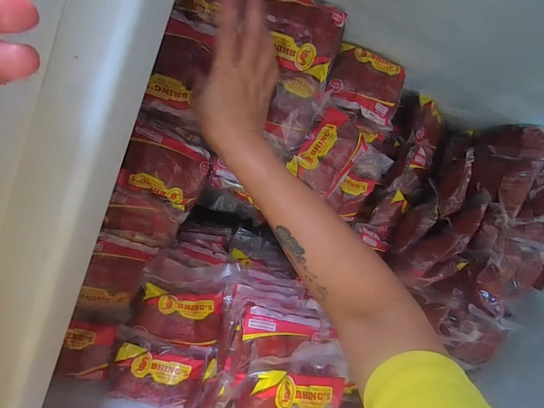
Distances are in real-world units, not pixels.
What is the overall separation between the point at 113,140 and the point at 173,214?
0.224 meters

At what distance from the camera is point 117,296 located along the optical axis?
0.389 metres

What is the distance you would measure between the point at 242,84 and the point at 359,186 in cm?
26.4

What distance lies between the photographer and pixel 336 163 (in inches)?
15.43

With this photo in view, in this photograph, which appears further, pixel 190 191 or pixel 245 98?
pixel 190 191

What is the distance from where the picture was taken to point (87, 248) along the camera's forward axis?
232 millimetres

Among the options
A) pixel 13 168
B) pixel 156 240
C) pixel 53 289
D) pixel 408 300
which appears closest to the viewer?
pixel 13 168

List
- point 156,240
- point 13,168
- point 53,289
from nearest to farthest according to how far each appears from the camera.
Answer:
point 13,168 < point 53,289 < point 156,240

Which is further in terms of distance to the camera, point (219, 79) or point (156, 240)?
point (156, 240)

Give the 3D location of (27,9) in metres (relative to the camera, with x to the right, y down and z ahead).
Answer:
(-0.091, -0.072, 0.100)

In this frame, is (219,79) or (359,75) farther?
(359,75)

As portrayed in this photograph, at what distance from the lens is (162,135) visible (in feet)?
1.196

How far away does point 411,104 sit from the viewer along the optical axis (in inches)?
19.63

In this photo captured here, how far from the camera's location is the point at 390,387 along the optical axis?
0.187 m

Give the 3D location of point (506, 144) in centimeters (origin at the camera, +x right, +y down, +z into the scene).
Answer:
(41.5, -10.5, 47.5)

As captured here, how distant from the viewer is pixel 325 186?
0.398 metres

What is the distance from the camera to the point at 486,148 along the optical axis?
0.507m

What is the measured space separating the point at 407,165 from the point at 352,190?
11.8 cm

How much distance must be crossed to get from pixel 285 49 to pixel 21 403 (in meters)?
0.442

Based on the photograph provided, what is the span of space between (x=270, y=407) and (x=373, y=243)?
30.2 centimetres

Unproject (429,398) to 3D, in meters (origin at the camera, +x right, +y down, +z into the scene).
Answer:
(0.101, 0.124, 0.171)

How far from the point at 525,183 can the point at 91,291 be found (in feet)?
2.252

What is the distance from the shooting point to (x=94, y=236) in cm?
23.4
